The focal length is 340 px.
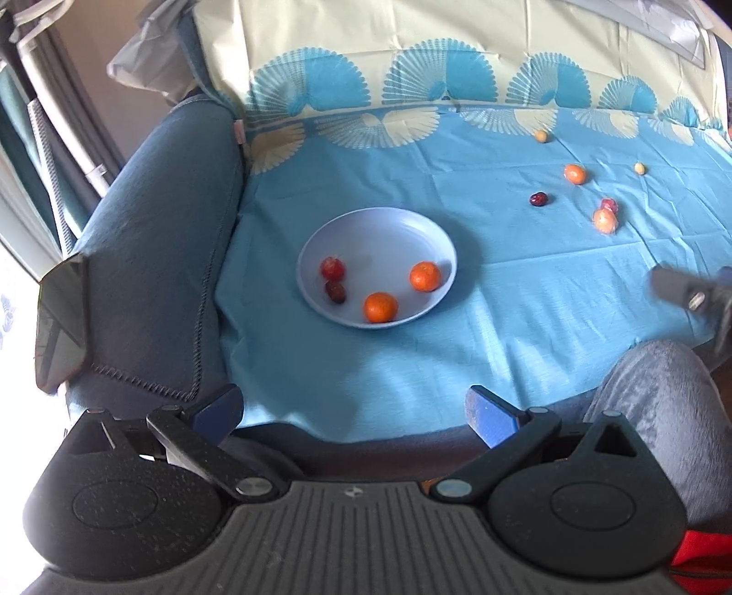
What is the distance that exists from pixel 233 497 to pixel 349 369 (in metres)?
0.31

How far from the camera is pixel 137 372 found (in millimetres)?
258

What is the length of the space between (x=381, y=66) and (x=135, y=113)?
2.391ft

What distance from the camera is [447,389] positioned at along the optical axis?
0.34 metres

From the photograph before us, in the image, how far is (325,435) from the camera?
12.71 inches

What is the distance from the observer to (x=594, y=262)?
0.39m

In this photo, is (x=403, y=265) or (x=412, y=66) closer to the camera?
(x=403, y=265)

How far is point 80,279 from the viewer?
10.59 inches

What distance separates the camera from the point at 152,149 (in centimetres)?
45.2

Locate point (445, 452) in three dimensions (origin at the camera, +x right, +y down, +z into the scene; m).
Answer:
(0.089, 0.146, 0.309)

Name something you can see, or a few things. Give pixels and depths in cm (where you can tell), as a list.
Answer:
- phone (60, 321)
- cloth (526, 293): 38.4 cm

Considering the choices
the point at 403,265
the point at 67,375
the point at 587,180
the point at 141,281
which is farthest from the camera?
the point at 587,180

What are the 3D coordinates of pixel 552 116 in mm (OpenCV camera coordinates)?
(459, -443, 610)

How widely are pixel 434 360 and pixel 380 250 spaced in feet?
0.56

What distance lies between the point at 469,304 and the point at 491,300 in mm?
28

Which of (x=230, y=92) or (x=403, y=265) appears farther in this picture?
(x=230, y=92)

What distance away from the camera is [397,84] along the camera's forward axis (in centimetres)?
61.4

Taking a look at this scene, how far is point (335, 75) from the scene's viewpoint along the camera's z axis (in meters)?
0.59
